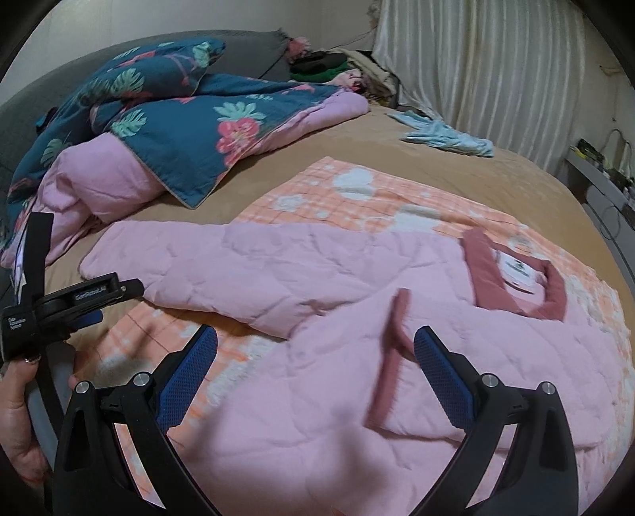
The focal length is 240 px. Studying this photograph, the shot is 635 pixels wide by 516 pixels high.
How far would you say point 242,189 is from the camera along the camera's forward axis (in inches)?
19.79

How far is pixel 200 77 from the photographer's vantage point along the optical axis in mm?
511

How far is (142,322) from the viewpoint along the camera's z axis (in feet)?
0.828

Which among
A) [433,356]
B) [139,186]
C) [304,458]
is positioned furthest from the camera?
[139,186]

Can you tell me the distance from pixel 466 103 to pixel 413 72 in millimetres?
601

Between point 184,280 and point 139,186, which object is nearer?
point 184,280

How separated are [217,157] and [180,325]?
378 mm

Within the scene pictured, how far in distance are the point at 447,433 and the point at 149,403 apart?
0.212 m

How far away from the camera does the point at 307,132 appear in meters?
0.761

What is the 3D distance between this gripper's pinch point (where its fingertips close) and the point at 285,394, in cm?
9.5

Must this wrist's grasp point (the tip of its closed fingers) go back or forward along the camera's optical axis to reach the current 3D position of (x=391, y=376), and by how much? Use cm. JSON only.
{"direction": "forward", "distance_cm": 5.4}

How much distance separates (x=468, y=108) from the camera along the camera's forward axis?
5.546 ft

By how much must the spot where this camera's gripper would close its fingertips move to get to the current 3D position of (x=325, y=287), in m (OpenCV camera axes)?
(0.010, -0.008, 0.132)

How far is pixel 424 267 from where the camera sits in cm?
30.0

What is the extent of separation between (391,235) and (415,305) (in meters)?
0.143

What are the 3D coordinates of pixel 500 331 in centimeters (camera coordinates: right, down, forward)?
(19.8, 7.6, 19.7)

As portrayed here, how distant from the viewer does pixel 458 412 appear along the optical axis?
0.200ft

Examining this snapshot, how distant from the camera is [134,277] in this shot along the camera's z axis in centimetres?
27.1

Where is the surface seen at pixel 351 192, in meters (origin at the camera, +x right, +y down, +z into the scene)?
(0.073, -0.139, 0.481)

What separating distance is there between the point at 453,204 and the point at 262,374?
0.502 metres

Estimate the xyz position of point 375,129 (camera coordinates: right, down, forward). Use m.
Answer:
(0.249, -0.545, 0.892)

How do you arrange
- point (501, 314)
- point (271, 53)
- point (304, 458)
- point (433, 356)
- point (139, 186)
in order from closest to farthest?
point (433, 356) < point (304, 458) < point (501, 314) < point (139, 186) < point (271, 53)

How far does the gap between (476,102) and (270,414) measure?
2.722 meters

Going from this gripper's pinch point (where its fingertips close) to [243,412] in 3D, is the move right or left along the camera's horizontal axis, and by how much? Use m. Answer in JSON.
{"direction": "left", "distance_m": 0.059}

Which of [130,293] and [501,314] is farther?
[501,314]

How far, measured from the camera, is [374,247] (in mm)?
323

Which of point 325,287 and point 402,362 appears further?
point 325,287
